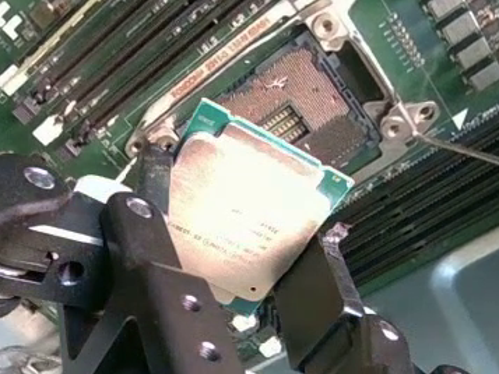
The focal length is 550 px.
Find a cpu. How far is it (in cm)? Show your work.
Position in the image: (252, 218)
Opposite edges: (171, 173), (303, 249)
Size in pixels = √((303 − 171)² + (249 − 173)²) = 152 px
True size ≈ 4.1 cm
Depth = focal length × true size / size in pixels = 550 × 4.1 / 152 = 14.8 cm
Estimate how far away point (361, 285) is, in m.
0.248
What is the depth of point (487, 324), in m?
0.208
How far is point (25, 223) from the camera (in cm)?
9.5
